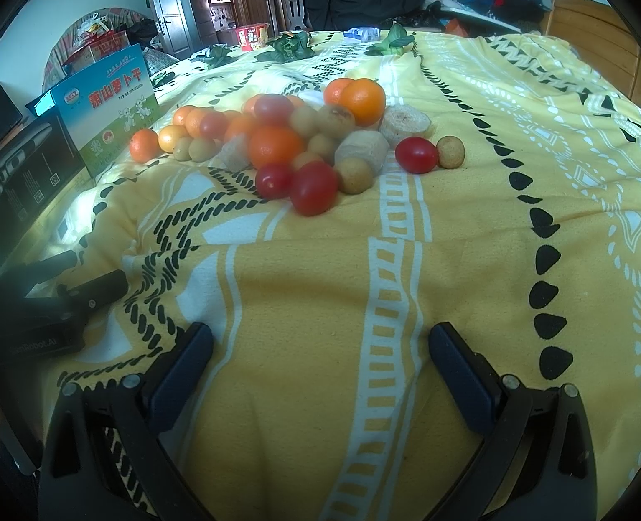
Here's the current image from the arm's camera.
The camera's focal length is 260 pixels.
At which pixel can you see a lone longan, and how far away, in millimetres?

(451,151), 144 millimetres

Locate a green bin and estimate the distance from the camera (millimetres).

not found

